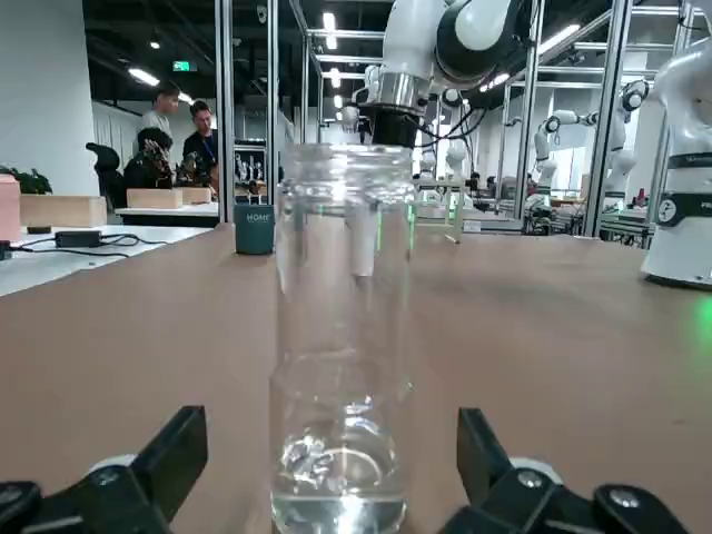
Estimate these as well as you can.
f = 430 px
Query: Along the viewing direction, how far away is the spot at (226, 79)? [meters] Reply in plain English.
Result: In camera coordinates, the spot at (226, 79) has a depth of 1.28 m.
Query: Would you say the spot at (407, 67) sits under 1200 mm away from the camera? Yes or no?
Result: Yes.
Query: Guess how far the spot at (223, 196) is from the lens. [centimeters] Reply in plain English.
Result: The depth of the spot at (223, 196) is 135 cm.
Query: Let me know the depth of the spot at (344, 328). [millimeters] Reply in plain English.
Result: The z-distance from the camera to the spot at (344, 328) is 161 mm.
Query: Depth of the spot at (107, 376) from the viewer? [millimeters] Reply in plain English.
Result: The spot at (107, 376) lies at roughly 320 mm from the camera.
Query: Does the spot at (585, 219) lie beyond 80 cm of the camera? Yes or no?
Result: Yes.
